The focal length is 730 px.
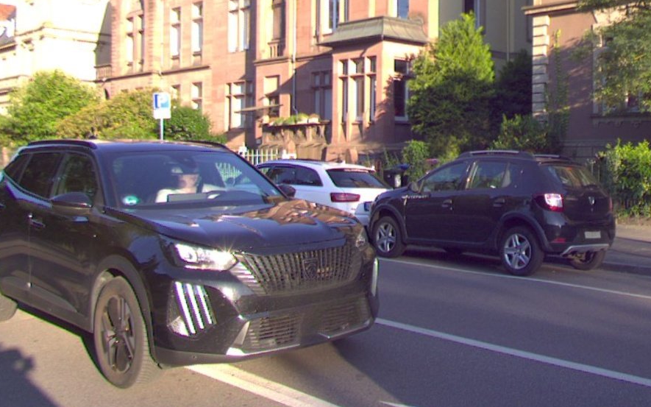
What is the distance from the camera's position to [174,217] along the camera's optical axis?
499 cm

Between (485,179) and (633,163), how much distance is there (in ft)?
19.2

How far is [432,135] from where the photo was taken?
22.9 m

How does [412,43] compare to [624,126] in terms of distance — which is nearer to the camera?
[624,126]

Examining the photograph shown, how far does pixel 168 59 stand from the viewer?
41945 mm

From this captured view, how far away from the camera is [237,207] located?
5498 millimetres

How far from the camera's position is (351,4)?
29.5 m

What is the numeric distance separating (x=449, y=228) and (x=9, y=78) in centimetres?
5846

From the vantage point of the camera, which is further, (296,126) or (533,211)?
(296,126)

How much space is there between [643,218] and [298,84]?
2069 centimetres

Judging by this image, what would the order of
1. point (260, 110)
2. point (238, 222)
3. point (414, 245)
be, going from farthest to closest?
point (260, 110)
point (414, 245)
point (238, 222)

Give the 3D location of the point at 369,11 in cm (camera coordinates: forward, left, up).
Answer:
(2883, -174, 738)

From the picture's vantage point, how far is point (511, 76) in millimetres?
25336

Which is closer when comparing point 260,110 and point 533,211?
point 533,211

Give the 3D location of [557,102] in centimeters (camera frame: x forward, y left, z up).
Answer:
(2074, -679, 286)

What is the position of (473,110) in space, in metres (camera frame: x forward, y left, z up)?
(23.14, -4.75, 2.88)

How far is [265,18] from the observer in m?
34.2

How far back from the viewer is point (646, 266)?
32.5ft

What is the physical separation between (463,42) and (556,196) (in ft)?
49.8

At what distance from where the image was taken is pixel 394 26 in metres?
26.0

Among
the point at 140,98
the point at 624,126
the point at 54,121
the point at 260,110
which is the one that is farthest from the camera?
the point at 54,121

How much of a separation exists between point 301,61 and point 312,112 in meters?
2.23

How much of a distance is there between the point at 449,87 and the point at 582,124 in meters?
4.58
